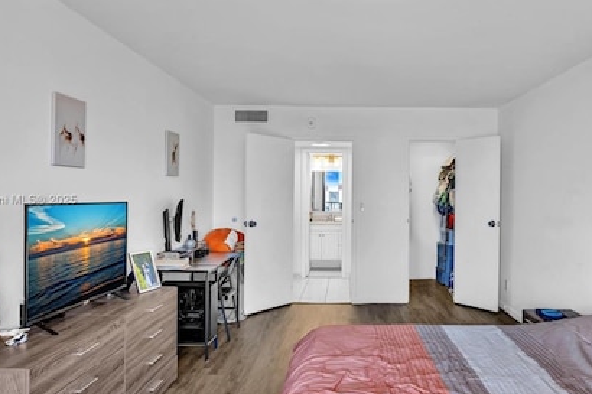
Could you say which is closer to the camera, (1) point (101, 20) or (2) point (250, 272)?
(1) point (101, 20)

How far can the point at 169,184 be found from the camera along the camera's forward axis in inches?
150

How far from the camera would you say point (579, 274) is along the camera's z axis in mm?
2717

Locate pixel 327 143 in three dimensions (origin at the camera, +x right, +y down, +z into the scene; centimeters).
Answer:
(44, -69, 510)

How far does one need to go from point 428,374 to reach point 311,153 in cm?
525

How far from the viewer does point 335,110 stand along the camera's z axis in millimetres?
4847

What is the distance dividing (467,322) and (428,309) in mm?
607

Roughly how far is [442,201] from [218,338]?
354 cm

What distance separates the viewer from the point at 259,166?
4646 millimetres

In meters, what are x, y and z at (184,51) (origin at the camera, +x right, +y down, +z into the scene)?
(-0.81, -1.10, 3.14)

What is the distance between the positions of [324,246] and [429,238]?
1.82m

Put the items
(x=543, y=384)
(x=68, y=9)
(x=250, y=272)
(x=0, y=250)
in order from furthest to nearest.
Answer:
(x=250, y=272) → (x=68, y=9) → (x=0, y=250) → (x=543, y=384)

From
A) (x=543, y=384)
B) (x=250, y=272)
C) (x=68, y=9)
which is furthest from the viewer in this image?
(x=250, y=272)

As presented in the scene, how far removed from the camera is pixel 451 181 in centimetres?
537

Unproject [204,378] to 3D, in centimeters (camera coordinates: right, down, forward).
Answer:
(-66, 138, 307)

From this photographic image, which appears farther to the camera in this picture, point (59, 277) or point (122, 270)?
point (122, 270)

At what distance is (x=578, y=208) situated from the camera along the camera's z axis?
109 inches

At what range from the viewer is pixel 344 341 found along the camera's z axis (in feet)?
6.95

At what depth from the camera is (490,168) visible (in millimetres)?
4233

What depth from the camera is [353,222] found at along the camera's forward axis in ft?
16.0

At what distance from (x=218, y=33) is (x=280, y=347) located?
2.66 m

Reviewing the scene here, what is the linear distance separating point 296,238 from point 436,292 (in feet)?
8.05

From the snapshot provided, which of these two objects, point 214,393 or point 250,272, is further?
point 250,272
